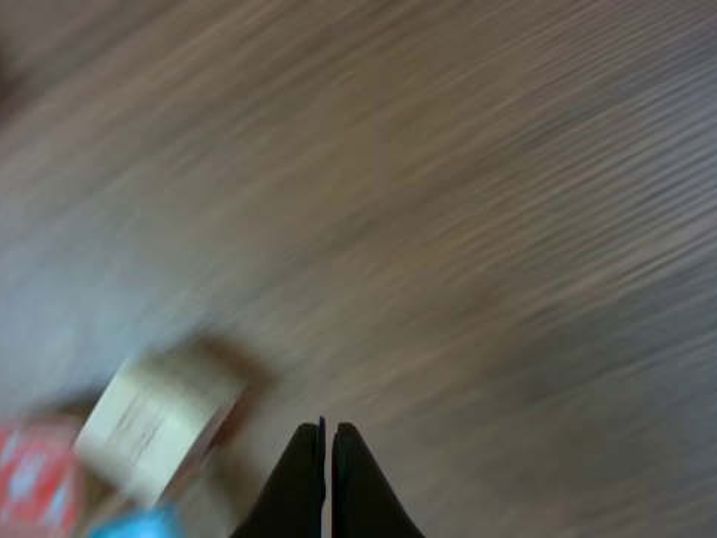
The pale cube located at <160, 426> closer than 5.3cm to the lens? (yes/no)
no
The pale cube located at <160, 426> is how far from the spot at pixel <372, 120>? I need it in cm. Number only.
11
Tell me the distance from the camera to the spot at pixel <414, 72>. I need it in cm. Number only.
15
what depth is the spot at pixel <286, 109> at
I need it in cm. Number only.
16
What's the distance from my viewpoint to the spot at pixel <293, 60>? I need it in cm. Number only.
16
